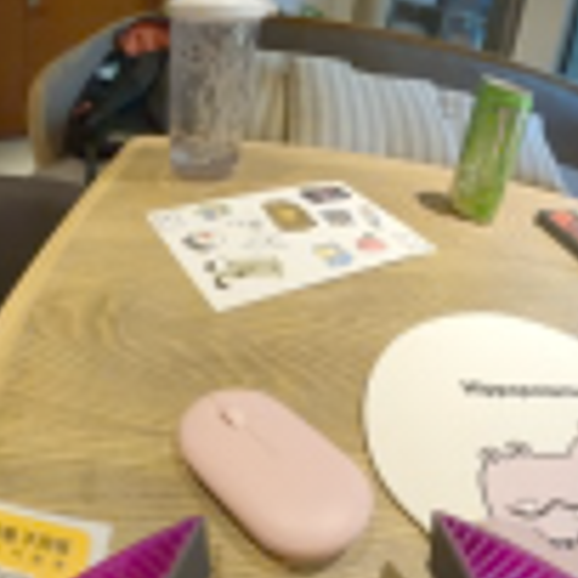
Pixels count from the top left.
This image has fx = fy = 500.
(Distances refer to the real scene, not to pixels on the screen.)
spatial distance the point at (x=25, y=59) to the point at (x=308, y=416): 331 cm
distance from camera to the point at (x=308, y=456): 22 cm
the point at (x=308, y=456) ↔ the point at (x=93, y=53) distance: 138 cm
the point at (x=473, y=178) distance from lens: 48 cm
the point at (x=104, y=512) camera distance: 20 cm
